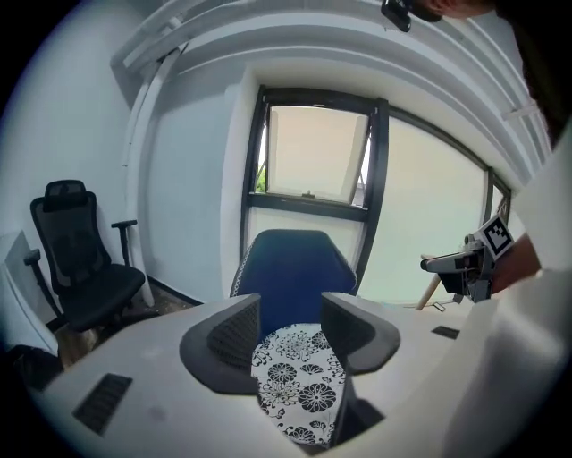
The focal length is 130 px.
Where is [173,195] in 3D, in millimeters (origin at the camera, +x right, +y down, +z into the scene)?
(-692, -197, 672)

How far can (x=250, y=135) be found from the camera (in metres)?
0.770

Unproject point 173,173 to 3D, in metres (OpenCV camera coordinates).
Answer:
(-0.683, -0.329, 0.640)

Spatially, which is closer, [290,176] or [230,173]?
[230,173]

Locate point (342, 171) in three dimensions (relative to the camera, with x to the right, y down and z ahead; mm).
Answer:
(415, -421, 922)

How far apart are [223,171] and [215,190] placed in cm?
10.5

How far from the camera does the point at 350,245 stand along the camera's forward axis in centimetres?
92.0

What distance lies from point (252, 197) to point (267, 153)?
15.00 inches

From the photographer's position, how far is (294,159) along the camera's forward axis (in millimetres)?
953

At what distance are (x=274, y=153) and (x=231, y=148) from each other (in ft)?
1.344

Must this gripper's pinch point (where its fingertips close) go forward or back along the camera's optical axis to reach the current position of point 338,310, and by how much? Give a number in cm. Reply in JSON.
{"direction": "back", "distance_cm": 3.8}

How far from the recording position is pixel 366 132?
75.7 centimetres

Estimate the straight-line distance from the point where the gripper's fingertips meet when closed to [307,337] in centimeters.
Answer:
33.5

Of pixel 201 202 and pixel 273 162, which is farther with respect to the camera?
pixel 273 162

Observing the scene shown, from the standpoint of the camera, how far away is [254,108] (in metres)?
0.714

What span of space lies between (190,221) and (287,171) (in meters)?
0.757

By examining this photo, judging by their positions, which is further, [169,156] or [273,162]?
[273,162]

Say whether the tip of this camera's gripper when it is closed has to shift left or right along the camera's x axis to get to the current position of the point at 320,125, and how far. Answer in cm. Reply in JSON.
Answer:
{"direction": "right", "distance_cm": 23.2}

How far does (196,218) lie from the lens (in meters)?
0.688

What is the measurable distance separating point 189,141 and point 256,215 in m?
0.637

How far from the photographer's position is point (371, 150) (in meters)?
0.727

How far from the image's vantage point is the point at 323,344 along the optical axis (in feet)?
0.979

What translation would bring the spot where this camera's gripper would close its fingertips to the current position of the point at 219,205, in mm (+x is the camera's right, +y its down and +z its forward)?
(-360, -170, 545)

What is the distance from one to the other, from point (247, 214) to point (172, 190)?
509 mm

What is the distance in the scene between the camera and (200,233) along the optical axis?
2.329 feet
